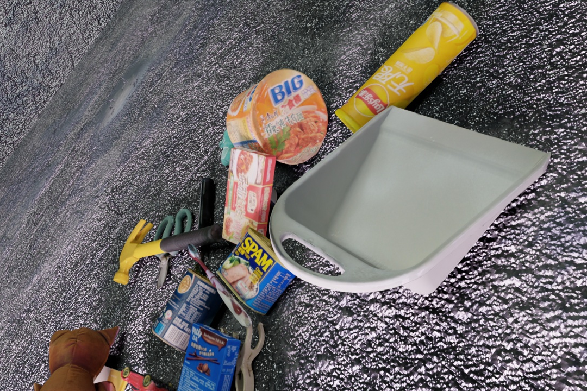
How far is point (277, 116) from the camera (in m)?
0.777
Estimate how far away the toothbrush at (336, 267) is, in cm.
70.7
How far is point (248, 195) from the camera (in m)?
0.771
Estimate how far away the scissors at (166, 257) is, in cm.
95.4
